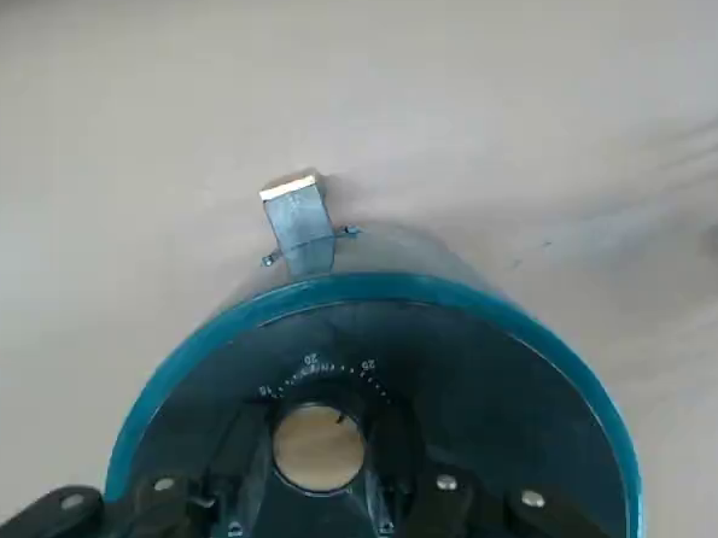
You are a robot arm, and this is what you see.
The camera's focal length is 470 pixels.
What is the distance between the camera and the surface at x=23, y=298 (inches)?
Approx. 17.0 in.
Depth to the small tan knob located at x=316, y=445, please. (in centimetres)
Approx. 14.8 cm.
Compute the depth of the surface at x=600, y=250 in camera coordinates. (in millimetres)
Approx. 422 mm.
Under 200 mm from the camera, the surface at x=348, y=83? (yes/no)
No.
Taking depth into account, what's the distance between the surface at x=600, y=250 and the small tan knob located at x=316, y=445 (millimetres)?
Approx. 366 mm.
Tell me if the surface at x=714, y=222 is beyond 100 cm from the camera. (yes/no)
No.
